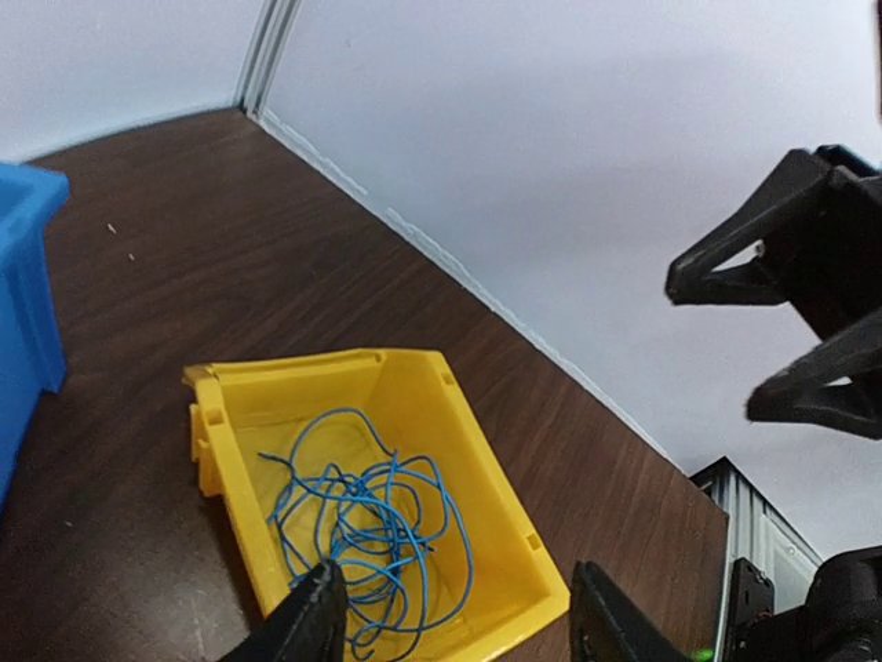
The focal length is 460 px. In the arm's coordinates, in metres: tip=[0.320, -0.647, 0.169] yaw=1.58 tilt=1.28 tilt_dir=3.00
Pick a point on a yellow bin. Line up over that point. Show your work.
Yellow bin: pixel (252, 407)
Going straight down, the gripper lands at: (319, 652)
Error right in the image: about -0.061 m
Error up in the image: about 0.110 m
Image right, in the arm's axes = (cos(yaw), sin(yaw)) = (cos(1.58), sin(1.58)) = (-0.009, 1.000)
Image up, in the arm's axes = (-sin(yaw), cos(yaw)) = (-1.000, -0.009)
Move = error right * image right + error up * image up = -0.061 * (-0.009, 1.000) + 0.110 * (-1.000, -0.009) = (-0.109, -0.062) m
New position = tip + move = (0.320, -0.647) + (-0.109, -0.062) = (0.211, -0.709) m
Distance to move = sqrt((-0.109)^2 + (-0.062)^2) = 0.125 m
Lined up before the move (within 0.02 m)? 0.125 >= 0.02, so no
